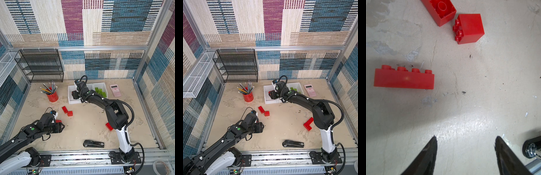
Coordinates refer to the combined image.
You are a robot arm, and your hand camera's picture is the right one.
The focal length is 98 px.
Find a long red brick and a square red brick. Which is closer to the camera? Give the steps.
Long red brick: pixel (404, 78), depth ≈ 11.9 cm
Square red brick: pixel (469, 28), depth ≈ 15.3 cm
Compare the depths: 11.9 < 15.3
Closer to the camera: long red brick
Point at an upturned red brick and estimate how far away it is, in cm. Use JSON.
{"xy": [440, 10], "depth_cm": 14.8}
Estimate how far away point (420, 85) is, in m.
0.125
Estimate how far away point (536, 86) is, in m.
0.252
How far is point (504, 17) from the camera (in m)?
0.221
